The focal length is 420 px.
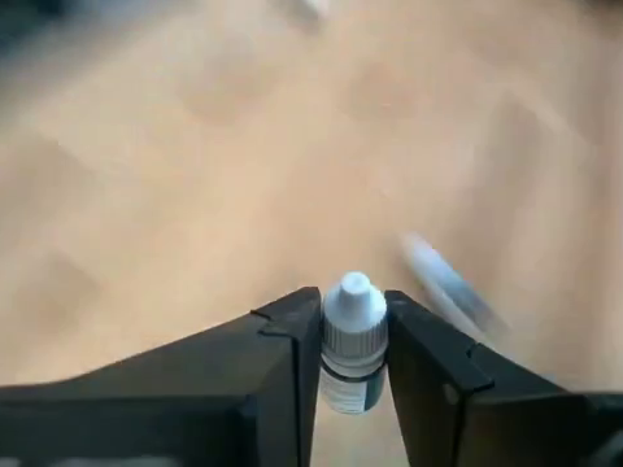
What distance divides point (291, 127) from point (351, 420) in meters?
0.203

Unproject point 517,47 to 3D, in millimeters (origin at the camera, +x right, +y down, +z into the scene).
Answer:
(187, -169, 379)

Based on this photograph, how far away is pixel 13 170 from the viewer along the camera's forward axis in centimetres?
27.6

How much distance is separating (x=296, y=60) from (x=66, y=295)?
0.256 meters

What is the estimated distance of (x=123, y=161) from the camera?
0.928 ft

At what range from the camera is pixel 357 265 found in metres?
0.236

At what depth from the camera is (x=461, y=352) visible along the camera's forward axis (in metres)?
0.070

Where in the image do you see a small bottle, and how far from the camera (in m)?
[354, 340], 0.091 m

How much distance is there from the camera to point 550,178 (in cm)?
28.0

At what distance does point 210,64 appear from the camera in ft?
1.161

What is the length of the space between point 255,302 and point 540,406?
0.187 m

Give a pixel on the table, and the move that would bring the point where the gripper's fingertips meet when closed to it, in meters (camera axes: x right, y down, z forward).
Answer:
(126, 195), offset (-0.128, -0.043, 0.156)

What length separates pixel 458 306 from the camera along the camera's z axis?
0.726 ft

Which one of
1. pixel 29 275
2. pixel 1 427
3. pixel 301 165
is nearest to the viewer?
pixel 1 427

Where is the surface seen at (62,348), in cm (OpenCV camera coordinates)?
(-12.1, 5.6, 20.4)

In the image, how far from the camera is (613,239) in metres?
0.249

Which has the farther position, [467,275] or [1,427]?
[467,275]

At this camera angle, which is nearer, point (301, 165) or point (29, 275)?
point (29, 275)

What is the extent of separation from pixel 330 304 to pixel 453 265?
6.41 inches
